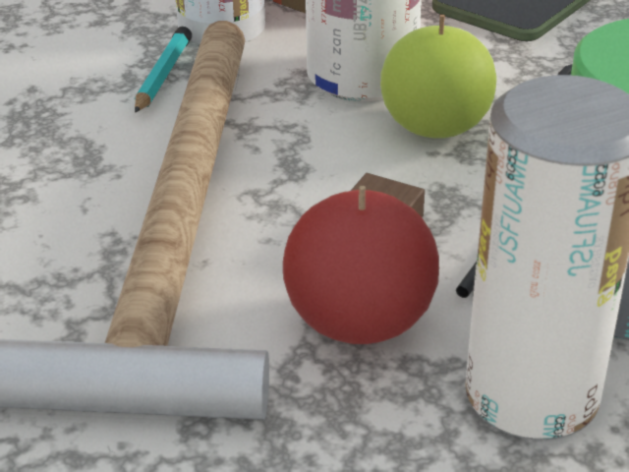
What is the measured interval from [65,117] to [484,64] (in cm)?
22.9

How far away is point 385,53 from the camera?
0.630 meters

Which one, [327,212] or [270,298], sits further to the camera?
[270,298]

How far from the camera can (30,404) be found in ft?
1.496

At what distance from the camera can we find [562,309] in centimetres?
40.6

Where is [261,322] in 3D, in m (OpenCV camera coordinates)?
(-0.023, 0.037, 0.507)

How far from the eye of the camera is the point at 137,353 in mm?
453

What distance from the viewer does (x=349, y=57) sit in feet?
2.069

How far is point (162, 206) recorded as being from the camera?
533 mm

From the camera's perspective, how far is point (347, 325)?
46.6cm

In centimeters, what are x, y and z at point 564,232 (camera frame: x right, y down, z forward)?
(8.2, -0.1, 38.6)

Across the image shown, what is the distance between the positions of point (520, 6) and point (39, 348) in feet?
1.322

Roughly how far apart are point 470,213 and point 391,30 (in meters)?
0.118

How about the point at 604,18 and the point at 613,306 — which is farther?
the point at 604,18

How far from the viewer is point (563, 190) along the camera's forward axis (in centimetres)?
37.6

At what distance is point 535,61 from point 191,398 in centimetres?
34.0

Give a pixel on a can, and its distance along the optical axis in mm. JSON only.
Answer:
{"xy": [549, 255], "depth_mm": 392}
